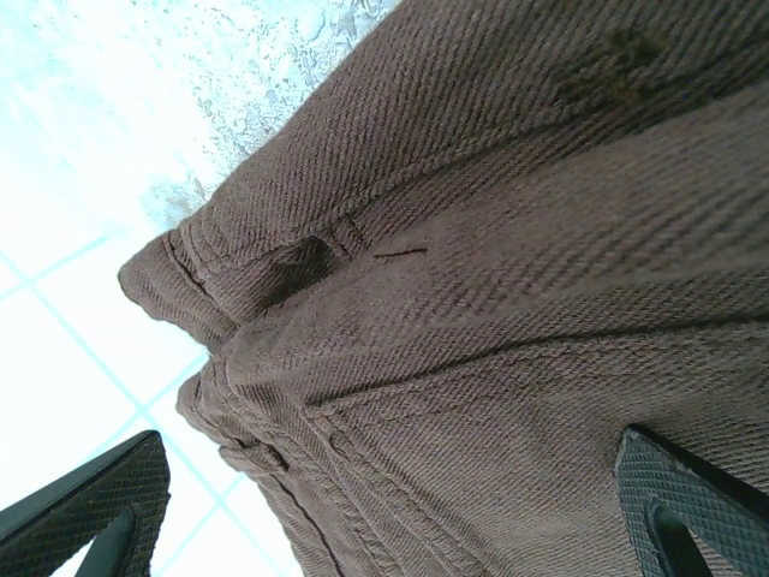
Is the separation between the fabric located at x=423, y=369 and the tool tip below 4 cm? yep
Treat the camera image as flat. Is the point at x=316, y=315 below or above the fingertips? above
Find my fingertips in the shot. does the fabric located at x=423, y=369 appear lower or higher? higher
